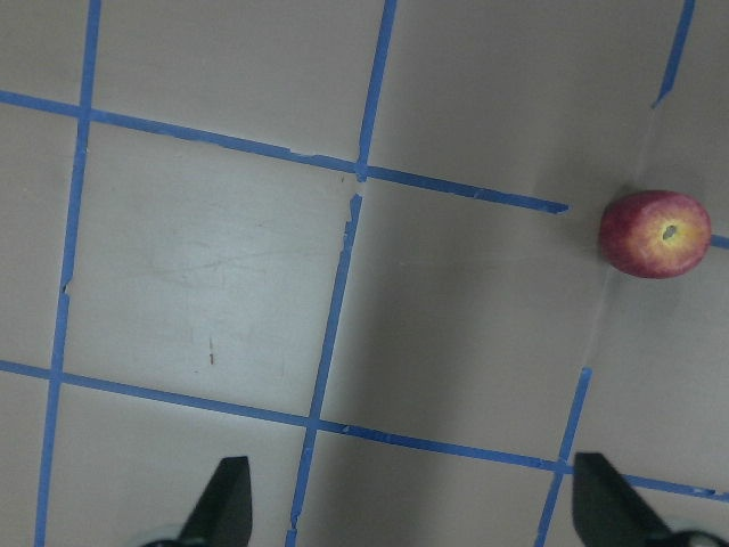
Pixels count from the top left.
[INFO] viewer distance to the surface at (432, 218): 45.8 cm.
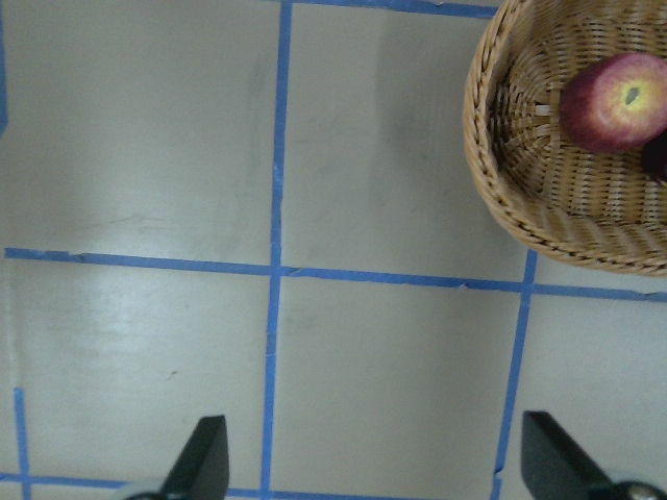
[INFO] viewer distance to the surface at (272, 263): 44.2 cm.
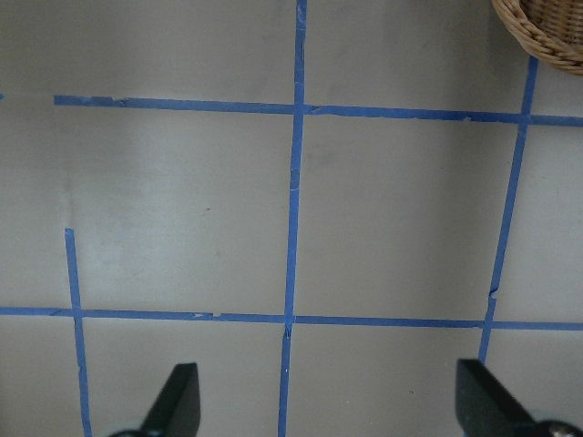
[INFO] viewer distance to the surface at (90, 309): 48.3 cm.
